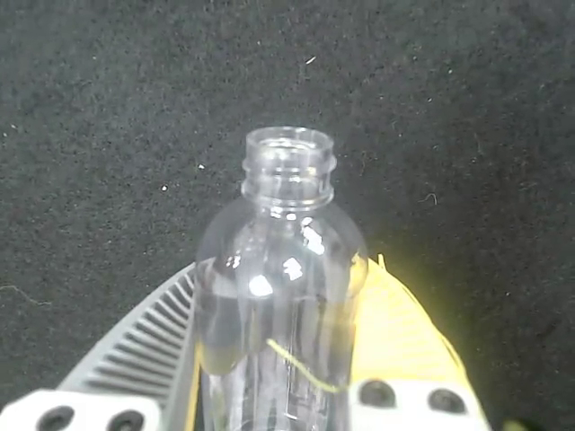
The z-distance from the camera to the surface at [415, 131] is 14 centimetres.
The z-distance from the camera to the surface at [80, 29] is 13 centimetres.
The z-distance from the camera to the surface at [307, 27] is 13 centimetres.
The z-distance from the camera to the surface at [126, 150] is 14 centimetres.
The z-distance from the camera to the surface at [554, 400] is 16 centimetres.
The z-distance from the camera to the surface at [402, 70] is 13 centimetres.
